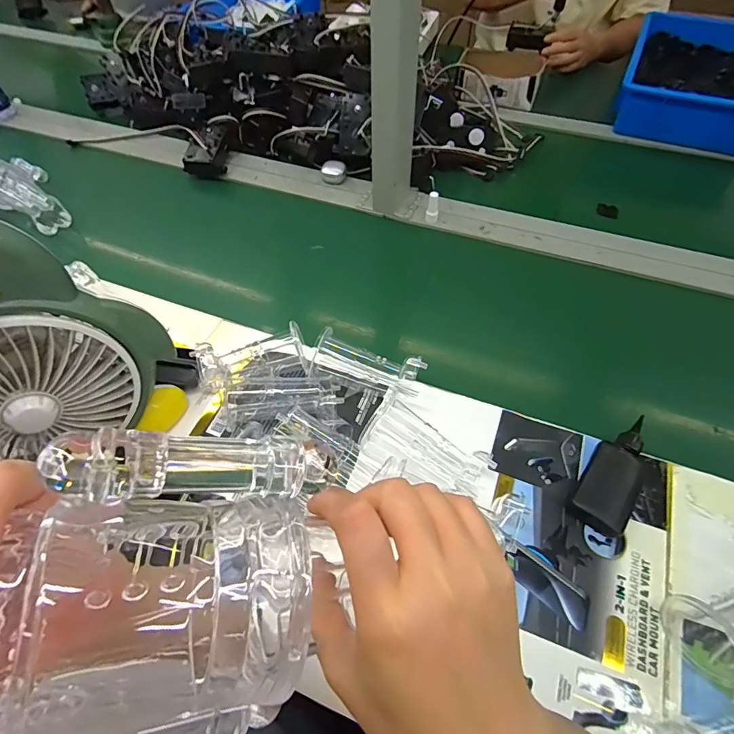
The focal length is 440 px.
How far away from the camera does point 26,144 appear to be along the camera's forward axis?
3.000 ft

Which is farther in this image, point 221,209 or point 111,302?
point 221,209

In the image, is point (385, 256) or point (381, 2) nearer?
point (381, 2)

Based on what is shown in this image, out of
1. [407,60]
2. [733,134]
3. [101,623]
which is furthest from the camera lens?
[733,134]

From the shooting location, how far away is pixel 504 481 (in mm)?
481

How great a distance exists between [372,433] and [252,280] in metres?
0.562

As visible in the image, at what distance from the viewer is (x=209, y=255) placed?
0.892 metres

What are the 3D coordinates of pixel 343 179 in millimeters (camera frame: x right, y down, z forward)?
(-43, -346, 814)

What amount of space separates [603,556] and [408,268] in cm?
67.6

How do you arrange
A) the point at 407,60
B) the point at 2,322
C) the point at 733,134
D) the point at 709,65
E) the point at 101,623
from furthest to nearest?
the point at 709,65, the point at 733,134, the point at 407,60, the point at 2,322, the point at 101,623

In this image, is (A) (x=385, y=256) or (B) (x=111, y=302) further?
(A) (x=385, y=256)

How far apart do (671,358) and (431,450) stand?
544 mm

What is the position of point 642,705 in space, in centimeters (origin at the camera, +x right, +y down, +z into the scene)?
(23.2, 28.5, 37.2)

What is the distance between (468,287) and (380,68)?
1.527ft

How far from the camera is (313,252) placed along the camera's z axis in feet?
3.127

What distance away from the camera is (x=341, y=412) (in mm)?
531

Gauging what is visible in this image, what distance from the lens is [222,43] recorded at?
862 millimetres

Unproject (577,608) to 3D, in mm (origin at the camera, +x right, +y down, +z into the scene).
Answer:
(197, 226, 413)

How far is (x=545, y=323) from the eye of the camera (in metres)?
0.863

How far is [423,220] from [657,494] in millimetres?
518

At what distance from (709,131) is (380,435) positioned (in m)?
0.858

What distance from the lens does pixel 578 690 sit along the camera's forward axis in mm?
378

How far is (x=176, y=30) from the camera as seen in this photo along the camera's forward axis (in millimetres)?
1000
